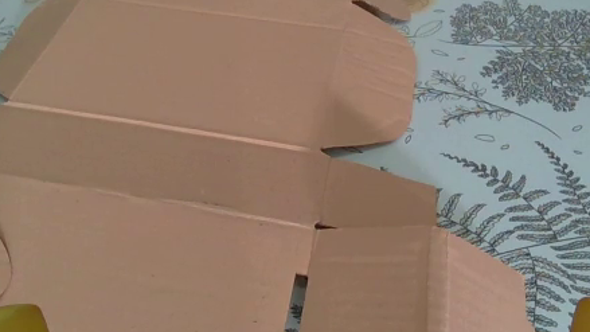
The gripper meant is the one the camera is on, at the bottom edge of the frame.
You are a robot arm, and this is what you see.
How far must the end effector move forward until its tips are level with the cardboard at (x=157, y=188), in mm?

97

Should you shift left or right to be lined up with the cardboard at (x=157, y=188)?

left

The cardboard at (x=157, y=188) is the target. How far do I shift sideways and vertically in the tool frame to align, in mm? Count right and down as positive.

[-54, 30]

